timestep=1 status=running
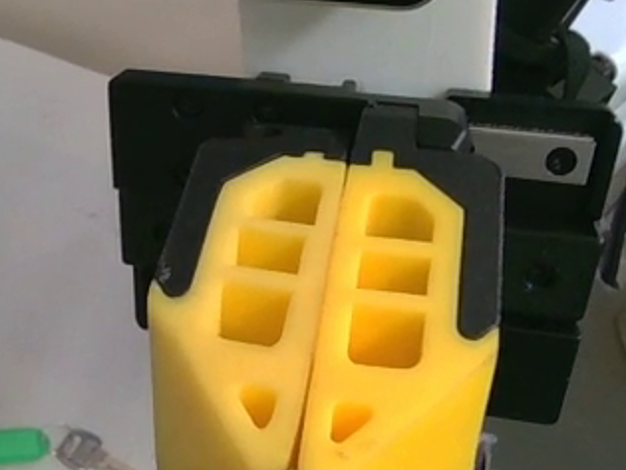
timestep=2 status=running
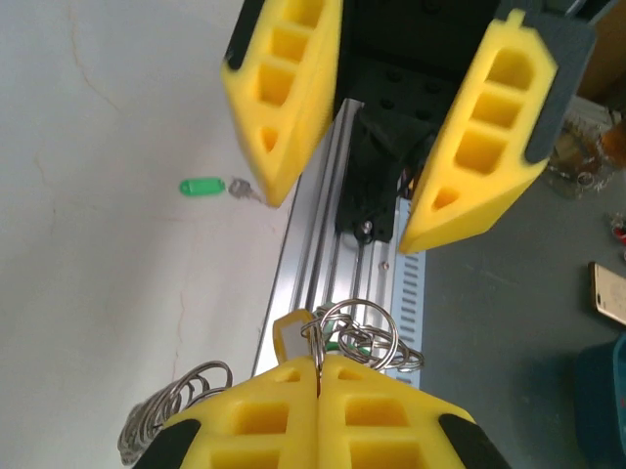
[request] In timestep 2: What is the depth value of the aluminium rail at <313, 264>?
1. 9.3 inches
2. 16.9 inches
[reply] 2
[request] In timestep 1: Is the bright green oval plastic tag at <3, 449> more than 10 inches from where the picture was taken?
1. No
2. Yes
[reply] 2
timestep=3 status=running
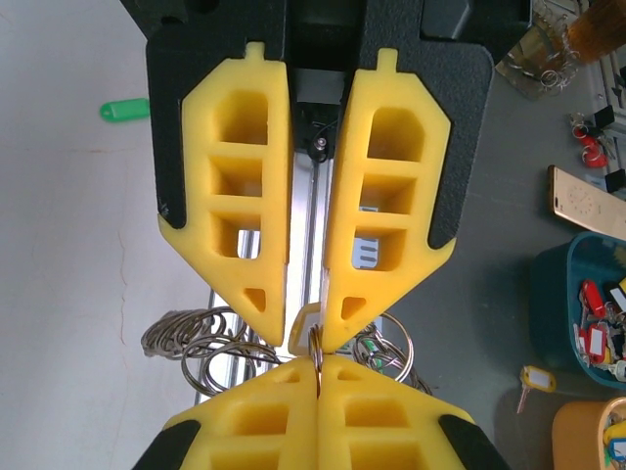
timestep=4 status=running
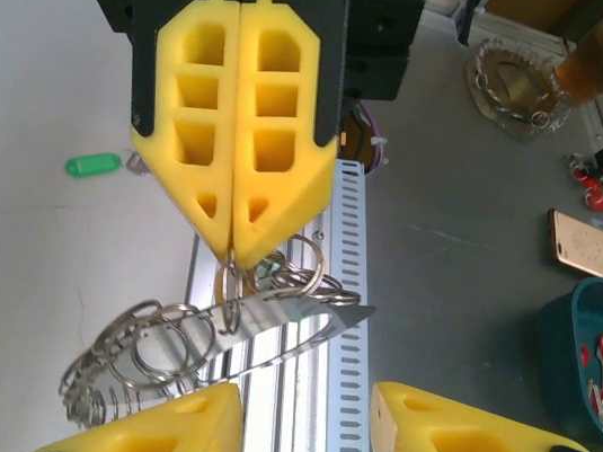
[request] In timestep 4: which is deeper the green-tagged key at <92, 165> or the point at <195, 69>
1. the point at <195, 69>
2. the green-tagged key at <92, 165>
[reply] 2
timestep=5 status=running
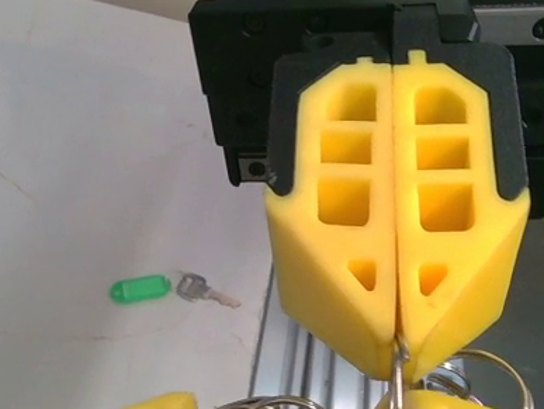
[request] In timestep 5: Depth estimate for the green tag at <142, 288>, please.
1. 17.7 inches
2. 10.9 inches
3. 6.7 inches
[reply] 1
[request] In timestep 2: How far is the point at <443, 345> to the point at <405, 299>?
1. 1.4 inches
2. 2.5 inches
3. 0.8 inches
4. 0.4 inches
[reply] 2
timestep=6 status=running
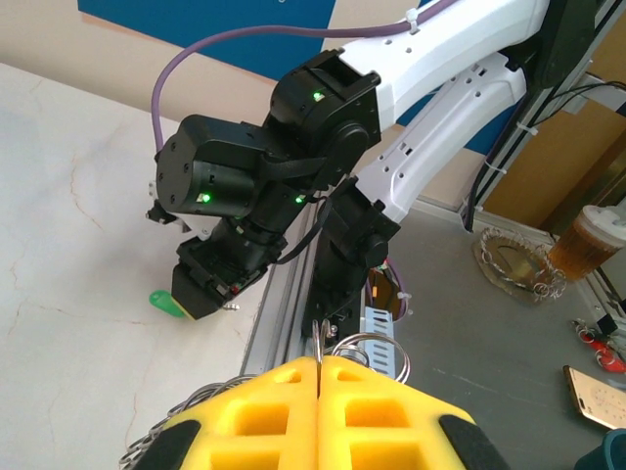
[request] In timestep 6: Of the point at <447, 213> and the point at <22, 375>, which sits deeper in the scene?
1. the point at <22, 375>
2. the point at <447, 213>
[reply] 2
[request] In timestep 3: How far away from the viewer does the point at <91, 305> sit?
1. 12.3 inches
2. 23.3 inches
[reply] 1
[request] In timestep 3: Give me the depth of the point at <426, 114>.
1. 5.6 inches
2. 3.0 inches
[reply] 2
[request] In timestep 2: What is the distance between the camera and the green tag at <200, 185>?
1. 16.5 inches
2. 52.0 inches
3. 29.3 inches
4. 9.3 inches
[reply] 1
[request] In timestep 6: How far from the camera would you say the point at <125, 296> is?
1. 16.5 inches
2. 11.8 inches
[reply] 1
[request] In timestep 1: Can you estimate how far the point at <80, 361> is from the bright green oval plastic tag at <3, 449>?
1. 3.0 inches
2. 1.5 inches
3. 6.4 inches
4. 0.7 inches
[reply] 1
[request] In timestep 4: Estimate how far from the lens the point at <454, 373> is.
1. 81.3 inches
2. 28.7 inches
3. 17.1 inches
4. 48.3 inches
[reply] 3
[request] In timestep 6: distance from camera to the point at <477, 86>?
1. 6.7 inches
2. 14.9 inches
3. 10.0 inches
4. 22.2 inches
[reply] 2
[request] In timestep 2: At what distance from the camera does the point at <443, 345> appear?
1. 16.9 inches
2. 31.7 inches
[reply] 1
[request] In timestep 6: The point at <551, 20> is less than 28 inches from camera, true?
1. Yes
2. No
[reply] 1
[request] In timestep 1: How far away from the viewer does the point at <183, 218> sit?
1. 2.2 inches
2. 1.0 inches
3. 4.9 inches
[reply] 3
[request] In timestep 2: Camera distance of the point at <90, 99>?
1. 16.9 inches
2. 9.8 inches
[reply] 1
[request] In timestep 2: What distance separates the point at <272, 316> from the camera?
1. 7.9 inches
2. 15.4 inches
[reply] 2
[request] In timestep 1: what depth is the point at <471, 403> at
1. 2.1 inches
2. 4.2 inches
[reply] 2
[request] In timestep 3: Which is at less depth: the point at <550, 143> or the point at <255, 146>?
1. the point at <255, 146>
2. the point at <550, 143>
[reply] 1
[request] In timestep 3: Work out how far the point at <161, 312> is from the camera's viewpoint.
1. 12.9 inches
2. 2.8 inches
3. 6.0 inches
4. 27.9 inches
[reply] 1
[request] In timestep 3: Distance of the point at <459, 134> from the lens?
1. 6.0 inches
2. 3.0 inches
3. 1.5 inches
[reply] 2
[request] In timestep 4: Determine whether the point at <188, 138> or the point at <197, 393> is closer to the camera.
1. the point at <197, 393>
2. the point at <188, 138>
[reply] 1
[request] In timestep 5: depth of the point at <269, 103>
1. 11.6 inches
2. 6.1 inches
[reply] 2
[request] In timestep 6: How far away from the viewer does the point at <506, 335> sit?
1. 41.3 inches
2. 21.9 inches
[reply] 2
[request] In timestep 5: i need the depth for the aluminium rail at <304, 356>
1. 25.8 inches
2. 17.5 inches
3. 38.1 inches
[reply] 2
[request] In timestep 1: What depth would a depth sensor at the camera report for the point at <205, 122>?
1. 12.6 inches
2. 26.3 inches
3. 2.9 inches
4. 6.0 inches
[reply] 4
